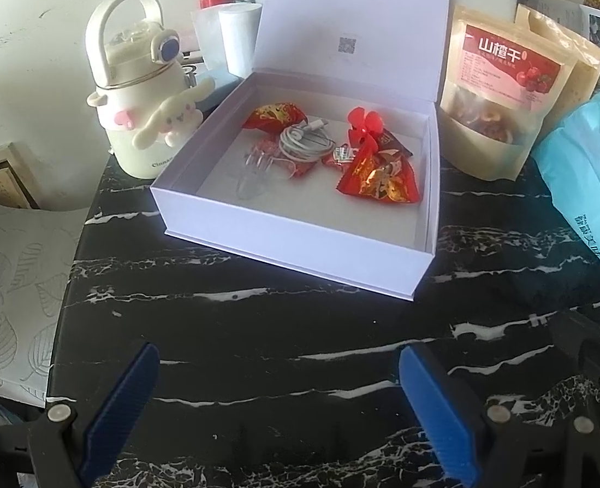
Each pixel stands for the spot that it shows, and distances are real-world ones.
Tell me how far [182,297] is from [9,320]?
0.58 meters

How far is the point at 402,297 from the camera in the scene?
0.843 feet

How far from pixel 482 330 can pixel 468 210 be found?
5.23 inches

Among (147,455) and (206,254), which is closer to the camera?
(147,455)

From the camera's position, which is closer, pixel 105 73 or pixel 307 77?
pixel 105 73

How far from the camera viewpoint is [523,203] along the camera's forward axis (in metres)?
0.33

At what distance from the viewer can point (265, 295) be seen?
0.26 meters

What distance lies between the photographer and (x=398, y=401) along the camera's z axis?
0.691ft

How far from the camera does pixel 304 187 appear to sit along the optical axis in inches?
12.79

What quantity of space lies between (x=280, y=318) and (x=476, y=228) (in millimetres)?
213

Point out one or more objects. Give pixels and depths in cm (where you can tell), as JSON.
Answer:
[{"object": "coiled white cable", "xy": [303, 145]}, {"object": "open box", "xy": [293, 201], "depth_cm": 31.2}, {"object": "black marbled table", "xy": [271, 388], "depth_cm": 21.7}, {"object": "cream kettle-shaped bottle", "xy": [138, 86], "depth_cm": 24.7}]

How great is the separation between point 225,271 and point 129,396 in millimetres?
193

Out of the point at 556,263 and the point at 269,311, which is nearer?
the point at 269,311

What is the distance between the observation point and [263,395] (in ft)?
0.70

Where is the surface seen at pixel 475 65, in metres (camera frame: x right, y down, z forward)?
(0.181, -0.180, 0.273)

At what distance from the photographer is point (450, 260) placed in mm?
282

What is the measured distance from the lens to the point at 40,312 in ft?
1.73

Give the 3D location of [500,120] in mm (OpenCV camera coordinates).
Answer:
(217, -131, 295)
